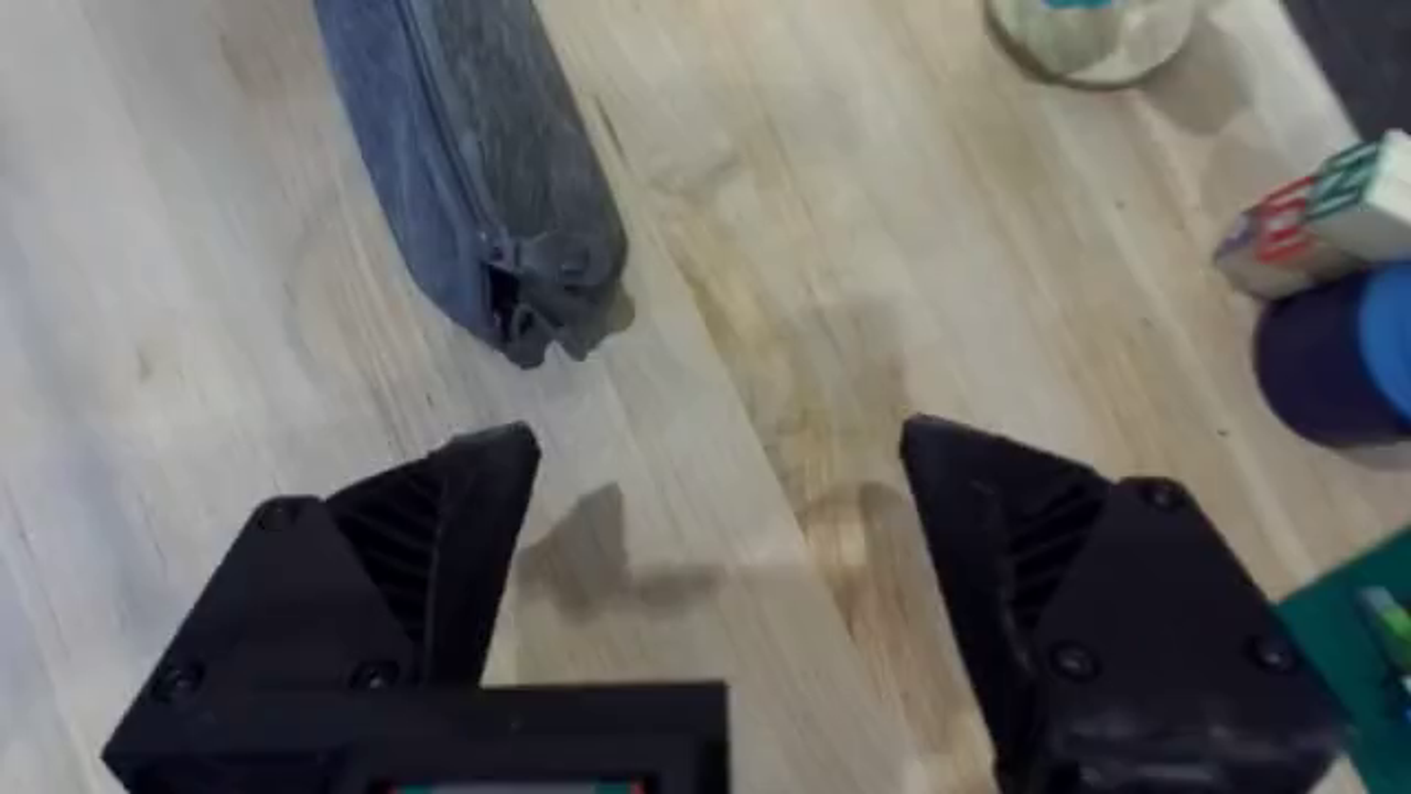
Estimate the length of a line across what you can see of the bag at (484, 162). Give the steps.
Actual span ≈ 8.1 cm
Edge pixels: (382, 203), (583, 124)
Span in pixels = √((583 - 382)² + (203 - 124)²) = 216 px
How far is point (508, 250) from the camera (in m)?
0.261
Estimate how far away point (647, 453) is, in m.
0.328
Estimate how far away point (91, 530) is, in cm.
30.9
